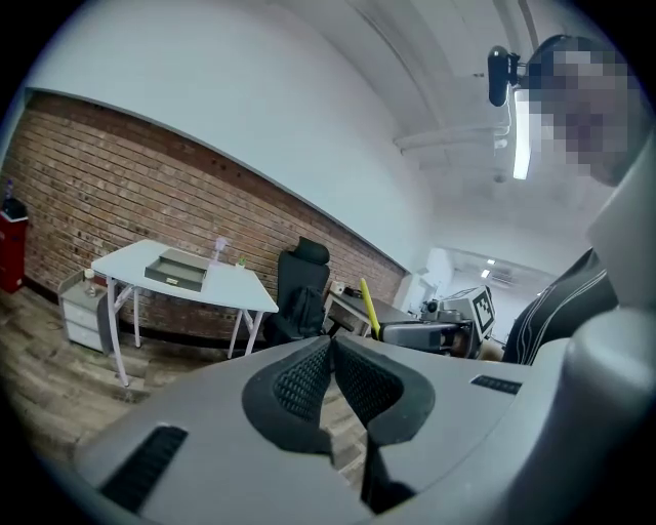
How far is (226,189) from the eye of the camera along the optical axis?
0.877m

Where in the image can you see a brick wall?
(92, 175)

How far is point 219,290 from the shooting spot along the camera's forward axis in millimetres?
593

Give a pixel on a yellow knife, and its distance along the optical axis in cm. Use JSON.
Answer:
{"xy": [369, 306], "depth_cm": 18.4}

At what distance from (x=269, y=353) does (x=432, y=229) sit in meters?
3.437

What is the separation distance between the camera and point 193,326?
901 millimetres

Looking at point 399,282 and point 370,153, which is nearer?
point 370,153

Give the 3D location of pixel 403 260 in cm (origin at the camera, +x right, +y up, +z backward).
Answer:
(122.4, 0.0, -240.9)

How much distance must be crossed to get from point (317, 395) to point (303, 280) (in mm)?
1127

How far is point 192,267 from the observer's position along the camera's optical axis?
577 mm

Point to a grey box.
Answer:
[177,269]

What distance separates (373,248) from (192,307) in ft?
6.669

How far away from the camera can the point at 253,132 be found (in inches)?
30.20

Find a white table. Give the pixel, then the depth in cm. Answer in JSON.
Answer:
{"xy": [238, 292], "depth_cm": 66.0}

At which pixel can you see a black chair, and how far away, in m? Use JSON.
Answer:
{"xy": [296, 269], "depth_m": 1.138}

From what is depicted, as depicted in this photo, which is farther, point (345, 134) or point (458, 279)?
point (458, 279)

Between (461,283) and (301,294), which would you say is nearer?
(301,294)

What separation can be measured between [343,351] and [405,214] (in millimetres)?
2427

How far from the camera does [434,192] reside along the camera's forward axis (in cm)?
261.9

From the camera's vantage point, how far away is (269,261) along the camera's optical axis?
1205 mm

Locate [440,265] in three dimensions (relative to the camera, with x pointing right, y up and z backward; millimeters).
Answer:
(3017, -112, -3683)

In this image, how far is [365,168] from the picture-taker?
4.691 feet
